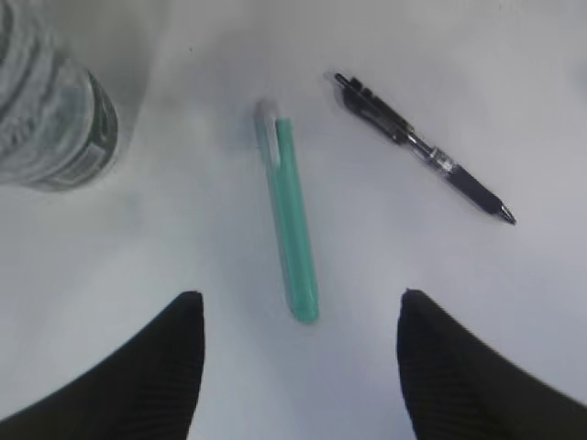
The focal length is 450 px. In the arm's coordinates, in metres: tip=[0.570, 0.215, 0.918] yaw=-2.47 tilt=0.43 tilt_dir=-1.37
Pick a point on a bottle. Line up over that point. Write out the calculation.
Bottle: pixel (50, 120)
Spot straight below the gripper: (249, 263)
Error right in the picture ≈ -0.070 m
Error up in the picture ≈ 0.057 m
Picture right, in the arm's axes = (cos(yaw), sin(yaw)) = (cos(-2.47), sin(-2.47)) = (-0.783, -0.622)
Picture up, in the arm's axes = (-sin(yaw), cos(yaw)) = (0.622, -0.783)
Move = error right · picture right + error up · picture up = -0.070 · (-0.783, -0.622) + 0.057 · (0.622, -0.783) = (0.090, -0.001) m
Goal = tip + move = (0.570, 0.215) + (0.090, -0.001) = (0.660, 0.214) m
Distance to move = √(0.090² + (-0.001)²) = 0.090 m
Lined up before the move (within 0.02 m)? 0.090 ≥ 0.02, so no
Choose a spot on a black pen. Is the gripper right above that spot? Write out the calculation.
Black pen: pixel (417, 151)
Spot straight below the gripper: (249, 263)
Error right in the picture ≈ 0.104 m
Error up in the picture ≈ 0.068 m
Picture right, in the arm's axes = (cos(yaw), sin(yaw)) = (cos(-2.47), sin(-2.47)) = (-0.783, -0.622)
Picture up, in the arm's axes = (-sin(yaw), cos(yaw)) = (0.622, -0.783)
Move = error right · picture right + error up · picture up = 0.104 · (-0.783, -0.622) + 0.068 · (0.622, -0.783) = (-0.039, -0.118) m
Goal = tip + move = (0.570, 0.215) + (-0.039, -0.118) = (0.531, 0.097) m
Distance to move = √((-0.039)² + (-0.118)²) = 0.124 m
Lined up (within 0.02 m)? 0.124 ≥ 0.02, so no
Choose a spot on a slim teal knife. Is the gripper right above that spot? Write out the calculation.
Slim teal knife: pixel (292, 221)
Spot straight below the gripper: (249, 263)
Error right in the picture ≈ 0.024 m
Error up in the picture ≈ 0.025 m
Picture right, in the arm's axes = (cos(yaw), sin(yaw)) = (cos(-2.47), sin(-2.47)) = (-0.783, -0.622)
Picture up, in the arm's axes = (-sin(yaw), cos(yaw)) = (0.622, -0.783)
Move = error right · picture right + error up · picture up = 0.024 · (-0.783, -0.622) + 0.025 · (0.622, -0.783) = (-0.003, -0.035) m
Goal = tip + move = (0.570, 0.215) + (-0.003, -0.035) = (0.567, 0.180) m
Distance to move = √((-0.003)² + (-0.035)²) = 0.035 m
Lined up (within 0.02 m)? 0.035 ≥ 0.02, so no
